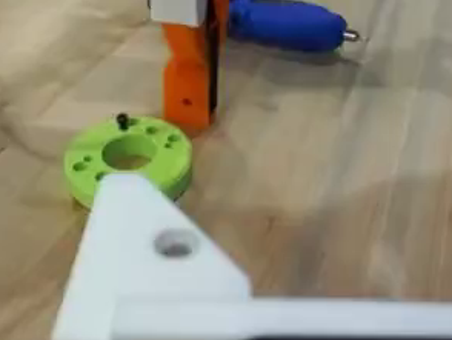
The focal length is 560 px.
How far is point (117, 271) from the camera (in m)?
0.122
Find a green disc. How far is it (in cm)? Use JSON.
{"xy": [146, 146], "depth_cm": 40.9}
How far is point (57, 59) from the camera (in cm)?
52.5
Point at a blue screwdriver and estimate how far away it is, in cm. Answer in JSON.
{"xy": [286, 23], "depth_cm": 53.3}
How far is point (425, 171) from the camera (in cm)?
42.2
